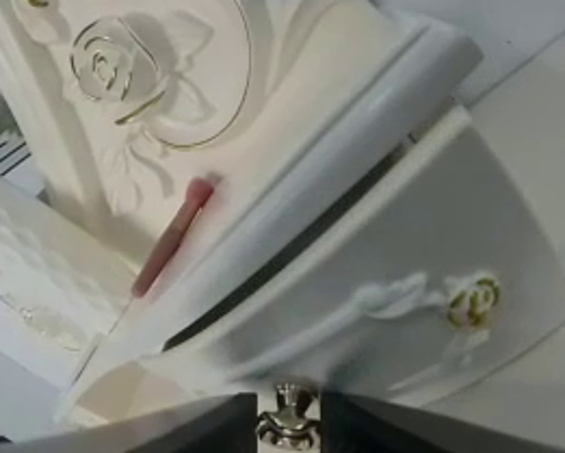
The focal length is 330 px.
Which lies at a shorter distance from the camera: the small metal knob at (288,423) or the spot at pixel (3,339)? The small metal knob at (288,423).
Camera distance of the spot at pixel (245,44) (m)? About 0.175 m.
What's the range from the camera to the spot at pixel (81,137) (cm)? About 23.2 cm.
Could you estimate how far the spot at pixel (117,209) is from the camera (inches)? About 10.8 in.
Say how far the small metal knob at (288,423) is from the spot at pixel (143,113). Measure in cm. About 19.2 cm.
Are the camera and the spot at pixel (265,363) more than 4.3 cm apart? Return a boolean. True
